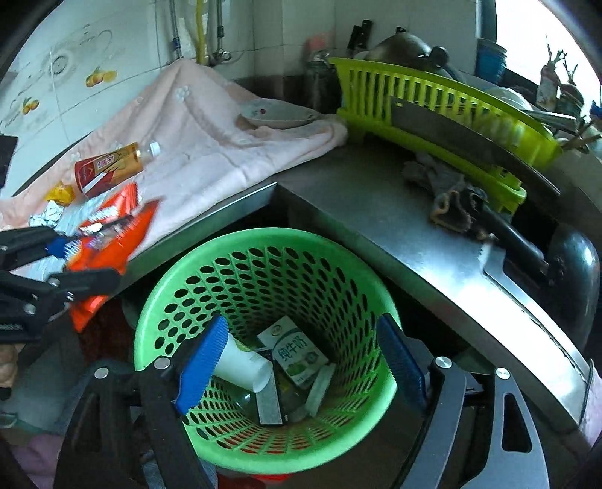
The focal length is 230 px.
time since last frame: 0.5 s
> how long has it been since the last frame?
0.5 seconds
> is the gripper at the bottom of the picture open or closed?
it's open, with its two blue-padded fingers spread apart.
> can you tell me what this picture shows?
it shows a kitchen counter area with a gripper reaching over a green basket of odds and ends, while another gripper on the left is by an orange-red packet.
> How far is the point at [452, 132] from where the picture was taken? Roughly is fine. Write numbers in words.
twenty-five centimetres
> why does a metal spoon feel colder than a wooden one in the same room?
metal conducts heat away from your hand faster than wood does.
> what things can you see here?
there's a round basket with some items in it, a dish rack, a pink cloth, a bottle with a label, an orange-red packet, a metal counter and gripper jaws.
